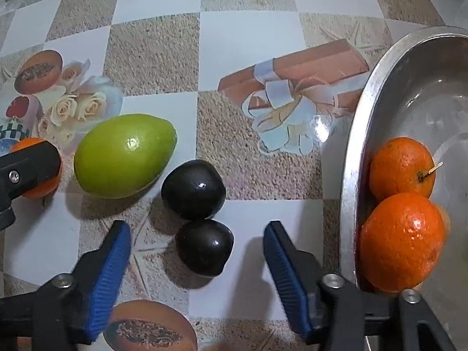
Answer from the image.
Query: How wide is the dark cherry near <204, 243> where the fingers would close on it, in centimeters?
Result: Approximately 2.5 centimeters.
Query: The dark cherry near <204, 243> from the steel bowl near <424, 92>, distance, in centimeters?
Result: approx 15.7 centimeters
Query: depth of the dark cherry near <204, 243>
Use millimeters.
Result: It's 116 millimeters away.
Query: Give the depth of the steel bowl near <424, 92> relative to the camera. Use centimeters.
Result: 12.7 centimeters, roughly.
